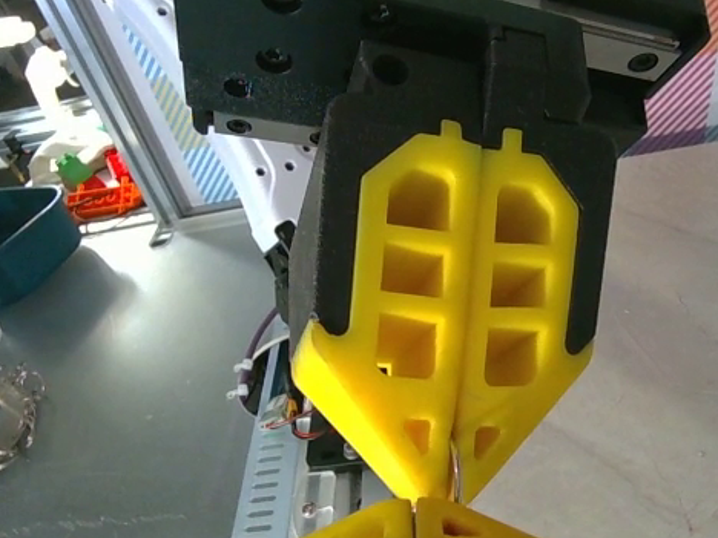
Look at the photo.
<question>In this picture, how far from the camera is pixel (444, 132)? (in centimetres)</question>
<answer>I'd estimate 9.8 cm.</answer>
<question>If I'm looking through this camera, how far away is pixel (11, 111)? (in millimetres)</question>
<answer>Pixel (11, 111) sits about 1204 mm away.</answer>
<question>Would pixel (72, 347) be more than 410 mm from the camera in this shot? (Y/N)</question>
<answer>Y</answer>
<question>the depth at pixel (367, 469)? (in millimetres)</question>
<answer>It's roughly 413 mm from the lens.</answer>
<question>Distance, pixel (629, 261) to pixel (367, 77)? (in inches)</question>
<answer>Somewhere around 18.9 in.</answer>
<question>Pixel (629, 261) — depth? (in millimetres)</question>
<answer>Approximately 515 mm.</answer>
